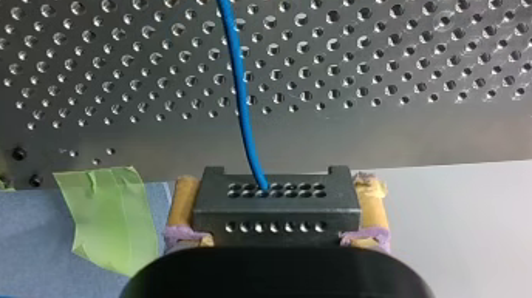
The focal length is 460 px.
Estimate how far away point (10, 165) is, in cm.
38.0
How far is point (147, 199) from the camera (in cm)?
40.6
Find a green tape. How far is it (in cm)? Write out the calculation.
Location: (116, 240)
Edge pixels: (97, 171), (123, 274)
Size in pixels = √((123 − 97)² + (274 − 171)²) = 106 px
Physical size ≈ 9.4 cm
Depth = focal length × physical size ÷ size in pixels = 460 × 9.4 ÷ 106 = 40.8 cm
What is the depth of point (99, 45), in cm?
31.0
